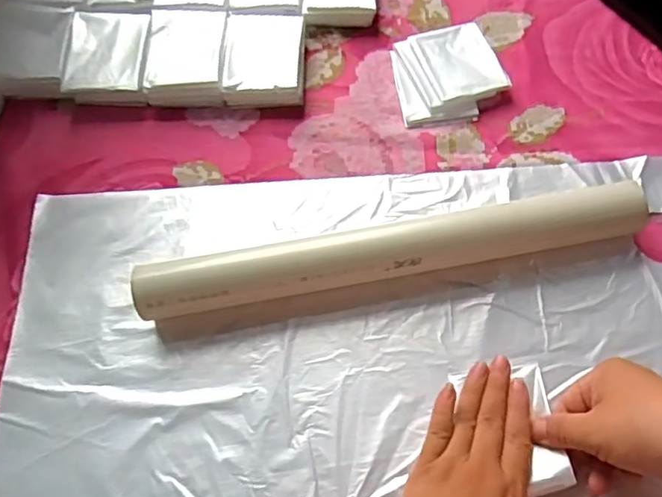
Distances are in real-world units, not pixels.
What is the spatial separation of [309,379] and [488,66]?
0.30 meters

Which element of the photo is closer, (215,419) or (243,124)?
(215,419)

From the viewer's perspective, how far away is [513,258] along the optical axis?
1.354 feet

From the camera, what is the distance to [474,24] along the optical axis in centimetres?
49.9

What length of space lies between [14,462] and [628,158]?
1.586ft

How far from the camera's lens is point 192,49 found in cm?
50.5

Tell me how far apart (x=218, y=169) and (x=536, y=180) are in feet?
0.84

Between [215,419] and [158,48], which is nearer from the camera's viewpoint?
[215,419]

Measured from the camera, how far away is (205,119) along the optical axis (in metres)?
0.50

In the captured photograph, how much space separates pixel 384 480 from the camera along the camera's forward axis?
35.9 centimetres

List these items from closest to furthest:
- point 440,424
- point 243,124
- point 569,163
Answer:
point 440,424 < point 569,163 < point 243,124

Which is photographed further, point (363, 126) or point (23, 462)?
point (363, 126)

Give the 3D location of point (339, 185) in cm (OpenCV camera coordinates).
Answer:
(0.8, -5.0, 46.0)

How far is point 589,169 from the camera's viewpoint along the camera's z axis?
43.8 centimetres

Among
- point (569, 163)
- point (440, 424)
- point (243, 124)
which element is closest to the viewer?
point (440, 424)

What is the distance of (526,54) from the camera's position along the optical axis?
500 millimetres

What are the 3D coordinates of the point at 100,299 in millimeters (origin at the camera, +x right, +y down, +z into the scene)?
(-163, 37, 434)

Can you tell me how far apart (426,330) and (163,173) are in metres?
0.25

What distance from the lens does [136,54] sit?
0.51 metres

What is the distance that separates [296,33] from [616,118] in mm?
284

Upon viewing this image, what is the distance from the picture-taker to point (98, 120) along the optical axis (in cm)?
51.6

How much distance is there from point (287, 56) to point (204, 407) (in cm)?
29.2

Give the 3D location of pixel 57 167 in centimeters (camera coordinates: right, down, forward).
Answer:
(-21.8, -6.5, 49.2)
